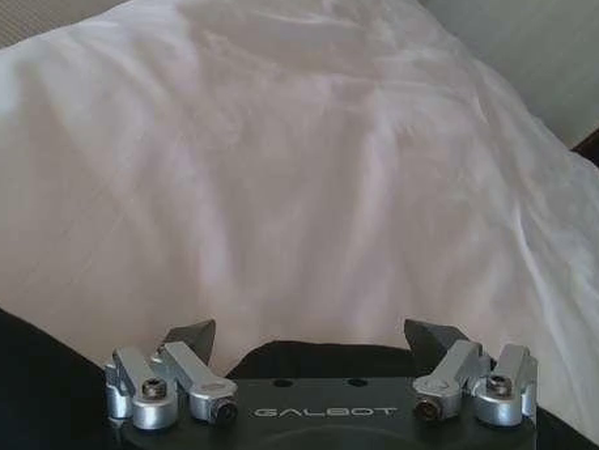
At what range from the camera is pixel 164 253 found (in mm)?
225

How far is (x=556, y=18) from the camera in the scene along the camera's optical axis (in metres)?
2.823

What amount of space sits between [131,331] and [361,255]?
185 millimetres

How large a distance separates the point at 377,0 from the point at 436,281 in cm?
72.1

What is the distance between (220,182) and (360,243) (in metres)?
0.112

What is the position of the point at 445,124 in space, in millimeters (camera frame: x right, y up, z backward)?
(178, 123, -635)

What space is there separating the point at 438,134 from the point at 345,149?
221 mm

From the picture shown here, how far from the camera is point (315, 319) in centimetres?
27.1

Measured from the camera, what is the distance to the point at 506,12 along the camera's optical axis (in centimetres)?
283.5

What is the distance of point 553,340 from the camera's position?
1.431ft

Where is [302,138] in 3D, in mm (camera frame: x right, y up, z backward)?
(2, 65, -385)

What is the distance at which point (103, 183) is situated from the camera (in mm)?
226

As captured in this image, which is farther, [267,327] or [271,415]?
[267,327]

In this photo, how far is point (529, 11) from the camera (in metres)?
2.818

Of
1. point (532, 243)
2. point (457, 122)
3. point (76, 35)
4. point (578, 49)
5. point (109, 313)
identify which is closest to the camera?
point (109, 313)

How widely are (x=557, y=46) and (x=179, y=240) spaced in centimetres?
321.9

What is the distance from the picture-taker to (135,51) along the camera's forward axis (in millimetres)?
316

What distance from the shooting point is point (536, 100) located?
3.084m

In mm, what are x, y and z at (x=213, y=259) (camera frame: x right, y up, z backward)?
(-41, -16, -244)

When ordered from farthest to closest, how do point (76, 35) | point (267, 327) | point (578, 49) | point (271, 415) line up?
point (578, 49) > point (76, 35) > point (267, 327) > point (271, 415)

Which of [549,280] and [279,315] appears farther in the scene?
[549,280]

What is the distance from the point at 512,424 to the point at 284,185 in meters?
0.218

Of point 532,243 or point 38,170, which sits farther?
point 532,243
